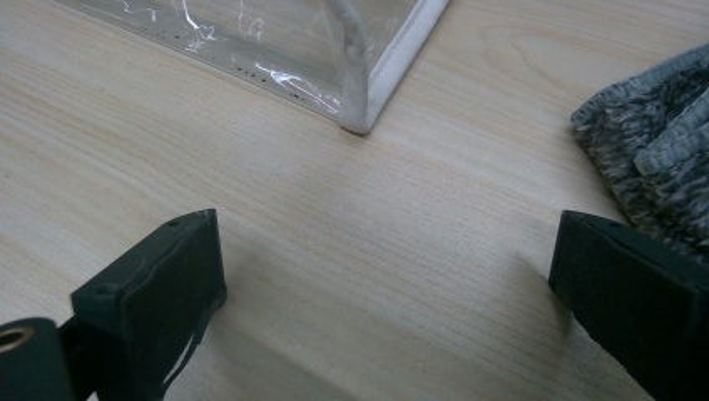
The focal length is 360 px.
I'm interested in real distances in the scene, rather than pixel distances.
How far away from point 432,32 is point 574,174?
78 millimetres

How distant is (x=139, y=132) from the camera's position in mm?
124

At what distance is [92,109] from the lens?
0.129m

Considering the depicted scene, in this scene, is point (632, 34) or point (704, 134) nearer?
point (704, 134)

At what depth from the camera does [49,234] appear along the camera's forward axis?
4.19 inches

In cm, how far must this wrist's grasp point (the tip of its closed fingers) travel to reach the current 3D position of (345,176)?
1.8

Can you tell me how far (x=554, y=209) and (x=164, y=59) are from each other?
14.9cm

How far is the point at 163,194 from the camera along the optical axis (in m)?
0.113

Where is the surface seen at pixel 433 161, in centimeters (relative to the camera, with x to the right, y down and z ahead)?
(2.6, -1.3, 11.8)

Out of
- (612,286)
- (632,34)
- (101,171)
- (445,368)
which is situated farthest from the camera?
(632,34)

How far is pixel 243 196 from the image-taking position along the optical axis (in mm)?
112

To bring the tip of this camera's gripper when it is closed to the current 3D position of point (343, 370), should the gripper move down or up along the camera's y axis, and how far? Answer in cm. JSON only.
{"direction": "down", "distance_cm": 3.6}

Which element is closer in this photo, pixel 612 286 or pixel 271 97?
pixel 612 286

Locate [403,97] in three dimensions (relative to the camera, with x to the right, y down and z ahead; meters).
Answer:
(0.018, -0.037, 0.131)

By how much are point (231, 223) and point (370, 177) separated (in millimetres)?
44

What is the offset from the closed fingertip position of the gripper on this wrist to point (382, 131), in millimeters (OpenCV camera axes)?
(1, -30, 11)

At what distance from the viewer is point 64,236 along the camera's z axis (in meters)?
0.106

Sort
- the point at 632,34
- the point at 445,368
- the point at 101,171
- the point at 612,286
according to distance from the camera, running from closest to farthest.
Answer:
the point at 612,286, the point at 445,368, the point at 101,171, the point at 632,34

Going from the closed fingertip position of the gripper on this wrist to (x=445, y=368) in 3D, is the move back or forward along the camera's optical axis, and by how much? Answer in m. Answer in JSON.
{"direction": "back", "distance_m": 0.023}

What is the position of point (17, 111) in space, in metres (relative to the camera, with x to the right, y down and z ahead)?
(-0.120, -0.032, 0.129)

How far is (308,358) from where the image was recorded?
9.1cm

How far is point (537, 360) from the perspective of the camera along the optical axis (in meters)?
0.090

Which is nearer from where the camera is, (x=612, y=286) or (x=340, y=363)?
(x=612, y=286)

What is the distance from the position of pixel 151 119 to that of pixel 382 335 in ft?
0.346

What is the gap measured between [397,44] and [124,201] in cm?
11.2

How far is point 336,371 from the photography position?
0.089m

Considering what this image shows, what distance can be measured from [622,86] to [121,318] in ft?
0.435
